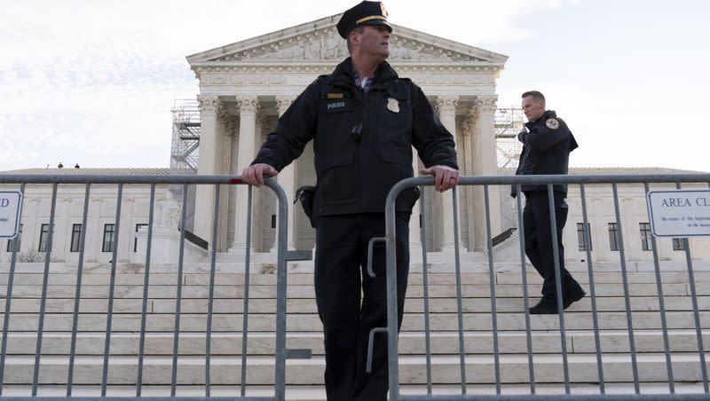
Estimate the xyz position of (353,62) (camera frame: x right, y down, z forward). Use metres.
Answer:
(-0.01, -0.91, 3.67)

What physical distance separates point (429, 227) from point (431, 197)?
5.86ft

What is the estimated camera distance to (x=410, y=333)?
231 inches

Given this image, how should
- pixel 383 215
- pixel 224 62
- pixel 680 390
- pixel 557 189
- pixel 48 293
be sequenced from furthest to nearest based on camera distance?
pixel 224 62 → pixel 48 293 → pixel 557 189 → pixel 680 390 → pixel 383 215

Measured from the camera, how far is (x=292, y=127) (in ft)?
12.2

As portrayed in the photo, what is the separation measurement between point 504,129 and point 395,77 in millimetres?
40901

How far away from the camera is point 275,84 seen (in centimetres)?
3081

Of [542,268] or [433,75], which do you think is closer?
[542,268]

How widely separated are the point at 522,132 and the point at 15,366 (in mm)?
6056

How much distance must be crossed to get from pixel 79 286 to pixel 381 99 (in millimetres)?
2344

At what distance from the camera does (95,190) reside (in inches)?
1628

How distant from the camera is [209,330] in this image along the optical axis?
11.6 ft

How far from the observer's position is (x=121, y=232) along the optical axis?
140 ft

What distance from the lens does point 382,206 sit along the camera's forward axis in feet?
11.3

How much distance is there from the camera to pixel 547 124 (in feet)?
21.9

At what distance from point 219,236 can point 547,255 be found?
2632 cm

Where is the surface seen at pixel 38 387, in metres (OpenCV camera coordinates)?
(-2.67, 1.58, 4.69)

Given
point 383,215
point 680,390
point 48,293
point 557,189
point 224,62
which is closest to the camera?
point 383,215

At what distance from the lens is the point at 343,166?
11.3ft

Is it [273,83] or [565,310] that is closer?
[565,310]

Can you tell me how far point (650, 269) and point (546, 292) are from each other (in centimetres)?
741

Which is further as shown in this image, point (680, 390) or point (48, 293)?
point (48, 293)

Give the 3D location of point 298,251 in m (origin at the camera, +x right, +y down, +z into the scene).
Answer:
(-0.37, 0.34, 3.66)
